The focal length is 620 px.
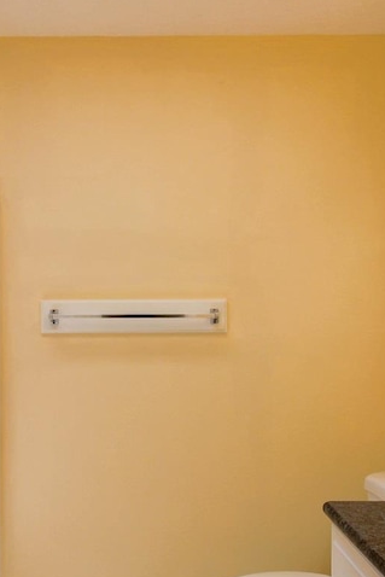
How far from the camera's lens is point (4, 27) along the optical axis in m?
2.15

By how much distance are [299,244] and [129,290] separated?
0.62m

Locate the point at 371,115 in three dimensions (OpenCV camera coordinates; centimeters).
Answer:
(62, -60, 232)

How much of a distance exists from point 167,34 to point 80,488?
164 cm

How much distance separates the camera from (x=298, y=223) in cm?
227

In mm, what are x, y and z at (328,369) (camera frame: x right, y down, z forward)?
(478, 295, 2250)

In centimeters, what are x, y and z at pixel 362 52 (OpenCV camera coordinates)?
(59, -82, 233)

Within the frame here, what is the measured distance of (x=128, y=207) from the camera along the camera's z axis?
7.28 feet

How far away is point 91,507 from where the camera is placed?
7.03ft

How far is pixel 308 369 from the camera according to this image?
224 centimetres

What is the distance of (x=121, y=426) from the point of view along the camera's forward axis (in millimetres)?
2168

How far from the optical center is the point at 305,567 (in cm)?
220

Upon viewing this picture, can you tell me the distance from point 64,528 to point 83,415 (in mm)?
409

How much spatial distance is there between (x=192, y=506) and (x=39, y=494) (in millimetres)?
550

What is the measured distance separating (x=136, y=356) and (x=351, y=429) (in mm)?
804

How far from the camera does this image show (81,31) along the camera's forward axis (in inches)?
86.9

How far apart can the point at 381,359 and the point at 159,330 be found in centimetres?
80

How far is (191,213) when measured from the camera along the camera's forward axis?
2.24 metres
